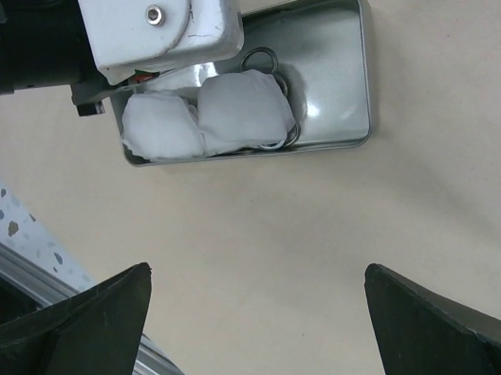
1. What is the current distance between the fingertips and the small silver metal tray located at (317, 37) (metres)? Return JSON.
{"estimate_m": 0.178}
